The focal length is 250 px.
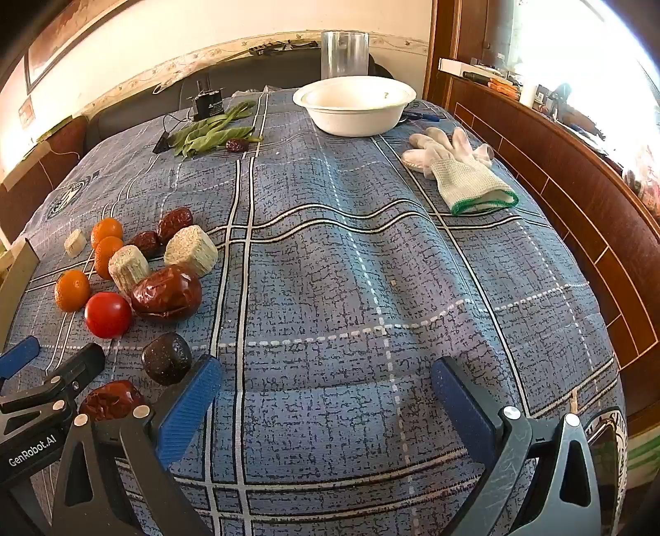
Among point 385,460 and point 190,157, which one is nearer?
point 385,460

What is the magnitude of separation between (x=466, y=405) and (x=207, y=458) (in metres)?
0.107

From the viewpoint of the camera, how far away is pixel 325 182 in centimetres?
18.7

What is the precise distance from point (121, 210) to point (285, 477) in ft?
0.849

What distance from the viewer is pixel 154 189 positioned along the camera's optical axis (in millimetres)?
207

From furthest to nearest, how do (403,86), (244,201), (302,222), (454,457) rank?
(403,86) → (244,201) → (302,222) → (454,457)

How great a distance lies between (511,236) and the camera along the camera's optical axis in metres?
0.157

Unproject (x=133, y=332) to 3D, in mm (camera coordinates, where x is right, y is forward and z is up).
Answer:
(-116, 119, -29)

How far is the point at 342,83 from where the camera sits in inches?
10.87

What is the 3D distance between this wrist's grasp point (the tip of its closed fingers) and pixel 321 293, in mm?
32

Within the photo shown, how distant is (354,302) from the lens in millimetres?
129

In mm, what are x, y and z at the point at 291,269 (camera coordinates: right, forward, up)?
(-20, 145, 9)

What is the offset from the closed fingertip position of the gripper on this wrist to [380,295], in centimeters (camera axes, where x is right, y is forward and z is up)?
(2.7, 0.3, 3.1)

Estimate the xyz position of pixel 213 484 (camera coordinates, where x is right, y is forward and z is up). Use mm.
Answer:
(-48, 76, -86)

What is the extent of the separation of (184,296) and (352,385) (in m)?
0.091

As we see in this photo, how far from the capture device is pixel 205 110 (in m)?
0.335

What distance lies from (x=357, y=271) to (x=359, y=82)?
314 millimetres

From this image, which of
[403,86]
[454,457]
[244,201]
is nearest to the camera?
[454,457]

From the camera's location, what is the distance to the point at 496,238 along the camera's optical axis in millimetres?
161

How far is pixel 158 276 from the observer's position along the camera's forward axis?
0.112m

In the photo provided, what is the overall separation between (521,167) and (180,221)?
0.661 meters

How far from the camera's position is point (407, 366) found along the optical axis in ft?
0.362

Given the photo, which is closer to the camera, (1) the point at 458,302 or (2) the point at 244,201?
(1) the point at 458,302

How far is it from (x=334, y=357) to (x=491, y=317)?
0.094 meters

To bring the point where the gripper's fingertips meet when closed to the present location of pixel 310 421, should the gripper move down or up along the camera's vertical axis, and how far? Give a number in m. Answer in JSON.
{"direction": "down", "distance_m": 0.022}

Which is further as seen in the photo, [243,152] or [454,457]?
[243,152]

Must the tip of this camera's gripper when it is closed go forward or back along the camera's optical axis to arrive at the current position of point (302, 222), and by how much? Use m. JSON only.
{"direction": "forward", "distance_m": 0.031}
